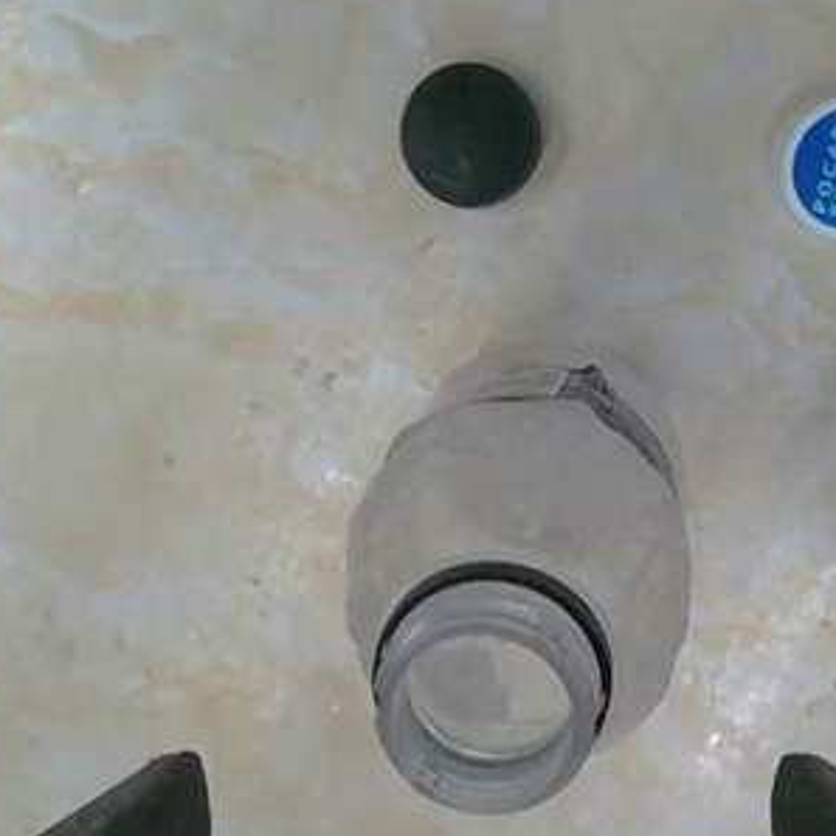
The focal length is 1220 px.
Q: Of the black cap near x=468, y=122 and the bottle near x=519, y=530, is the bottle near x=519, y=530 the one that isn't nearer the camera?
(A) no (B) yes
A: A
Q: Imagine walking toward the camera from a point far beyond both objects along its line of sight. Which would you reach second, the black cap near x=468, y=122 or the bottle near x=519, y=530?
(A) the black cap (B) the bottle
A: B
